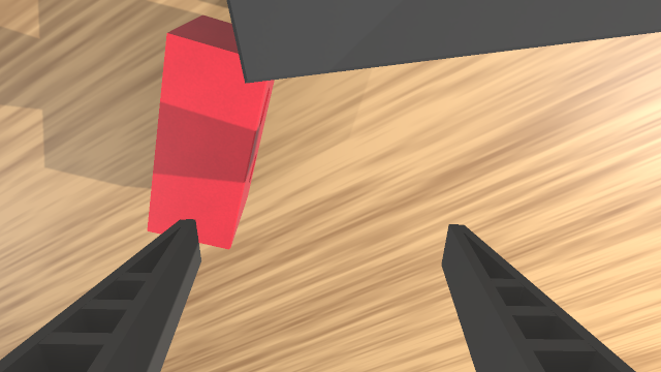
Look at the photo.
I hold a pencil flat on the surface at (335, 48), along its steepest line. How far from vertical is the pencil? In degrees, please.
90
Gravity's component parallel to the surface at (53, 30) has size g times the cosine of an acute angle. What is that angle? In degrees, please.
90
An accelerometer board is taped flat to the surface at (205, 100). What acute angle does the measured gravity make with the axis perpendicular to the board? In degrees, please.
0
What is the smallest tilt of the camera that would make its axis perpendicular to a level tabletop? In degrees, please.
29
